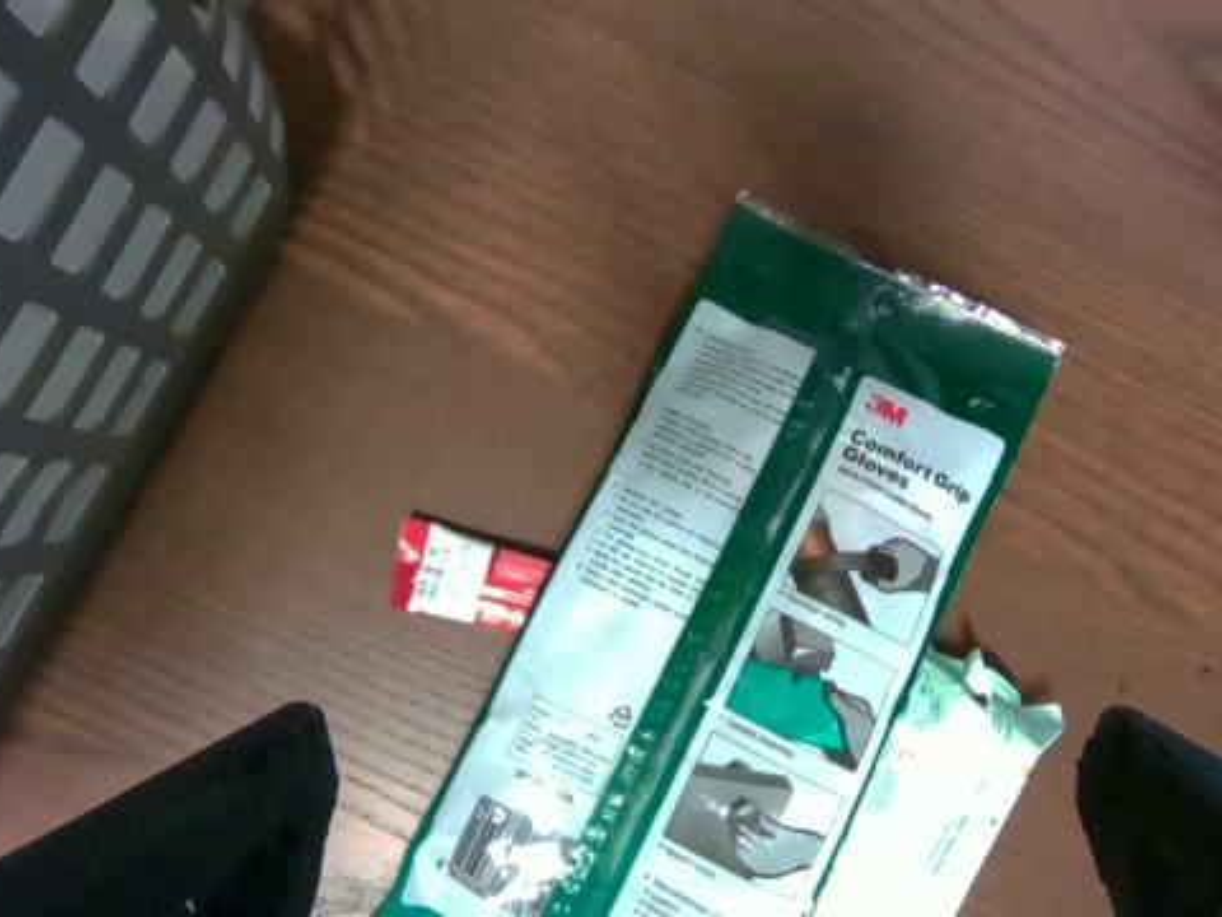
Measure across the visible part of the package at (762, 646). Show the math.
Actual span ~ 13.1 cm
Endpoints: (561, 554), (899, 709)
Span in pixels = sqrt((899 - 561)**2 + (709 - 554)**2) = 372 px
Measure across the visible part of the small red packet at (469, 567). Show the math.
Actual span ~ 3.4 cm
Endpoints: (454, 620), (480, 532)
Span in pixels = sqrt((480 - 454)**2 + (620 - 532)**2) = 92 px
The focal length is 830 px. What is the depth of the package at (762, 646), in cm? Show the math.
Distance = focal length * actual span / span in pixels = 830 * 13.1 / 372 = 29.2 cm
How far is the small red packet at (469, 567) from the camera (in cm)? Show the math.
Distance = focal length * actual span / span in pixels = 830 * 3.4 / 92 = 30.7 cm
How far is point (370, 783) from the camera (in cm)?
29.8
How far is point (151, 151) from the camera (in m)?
0.216
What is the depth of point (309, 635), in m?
0.302
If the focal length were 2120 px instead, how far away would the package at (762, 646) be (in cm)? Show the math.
Distance = focal length * actual span / span in pixels = 2120 * 13.1 / 372 = 74.7 cm
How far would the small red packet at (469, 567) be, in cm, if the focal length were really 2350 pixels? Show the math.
Distance = focal length * actual span / span in pixels = 2350 * 3.4 / 92 = 86.8 cm
